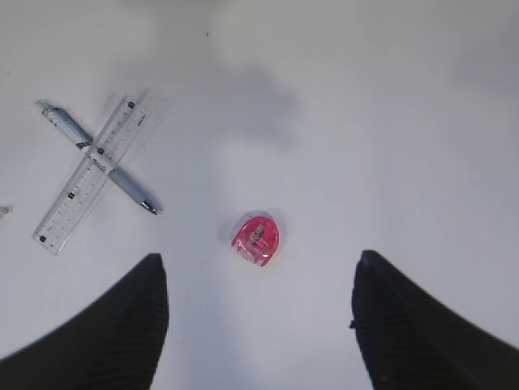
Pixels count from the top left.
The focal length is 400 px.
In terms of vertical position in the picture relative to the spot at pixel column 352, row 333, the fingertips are further up.
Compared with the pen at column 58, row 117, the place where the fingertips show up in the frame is lower.
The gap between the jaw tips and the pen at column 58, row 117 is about 314 mm.
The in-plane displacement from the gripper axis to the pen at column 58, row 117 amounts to 175 mm left and 26 mm down.
